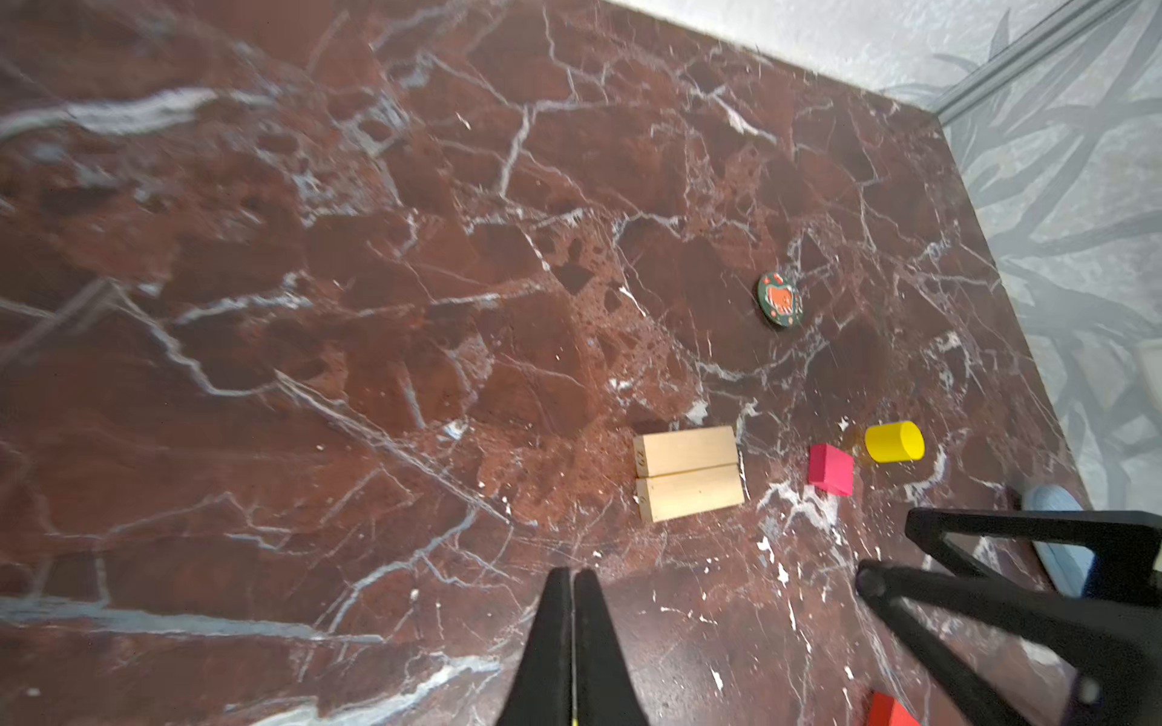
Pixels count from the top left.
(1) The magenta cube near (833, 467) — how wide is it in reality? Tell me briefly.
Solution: My estimate is 1.4 in.
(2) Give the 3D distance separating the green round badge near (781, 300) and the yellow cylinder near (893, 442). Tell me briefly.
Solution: Roughly 5.7 in in a straight line.
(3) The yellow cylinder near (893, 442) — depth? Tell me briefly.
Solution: I'd say 13.6 in.
